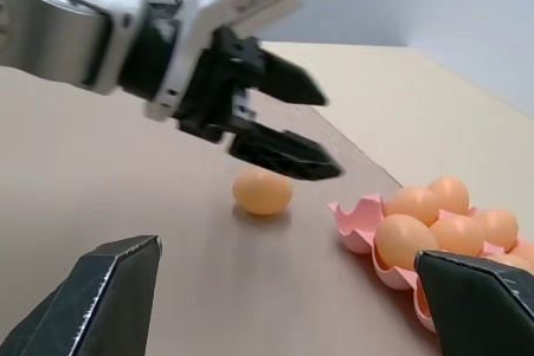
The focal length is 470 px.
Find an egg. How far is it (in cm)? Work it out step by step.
Position in the image: (263, 189)
Edges: (234, 184), (289, 202)
Size in pixels = sqrt((289 - 234)^2 + (202 - 184)^2) = 58 px
Actual size ≈ 4.7 cm
Distance = focal length * actual size / size in pixels = 470 * 4.7 / 58 = 38.1 cm
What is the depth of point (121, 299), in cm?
7.3
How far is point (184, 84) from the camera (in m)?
0.259
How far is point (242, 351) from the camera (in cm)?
28.0
